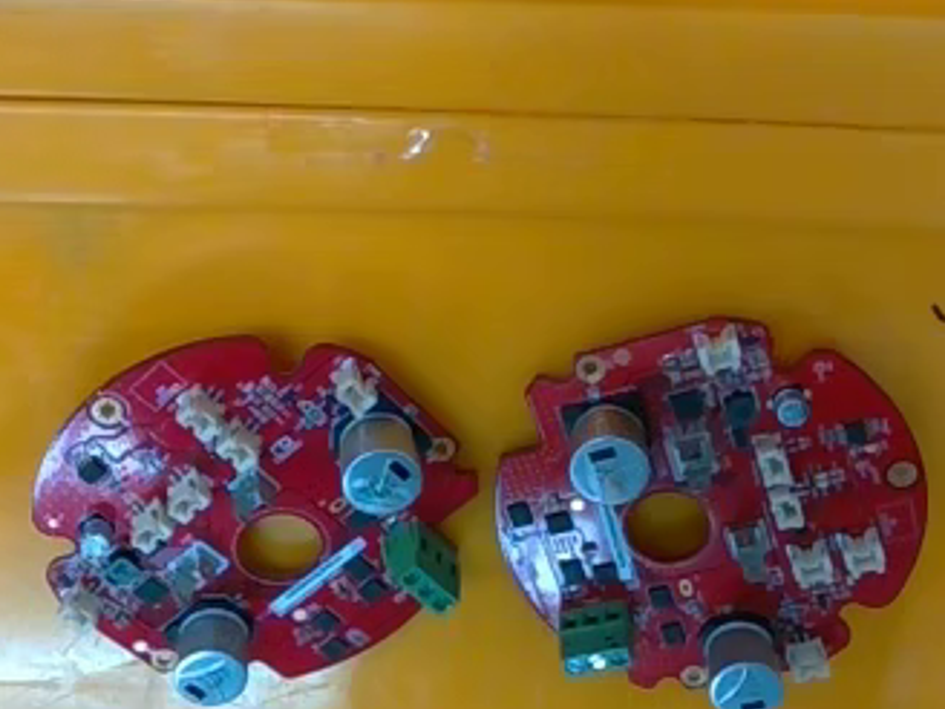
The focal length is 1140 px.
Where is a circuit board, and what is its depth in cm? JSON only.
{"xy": [816, 488], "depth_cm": 23.8}
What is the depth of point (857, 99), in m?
0.16
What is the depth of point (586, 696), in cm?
27.8
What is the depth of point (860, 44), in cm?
15.5
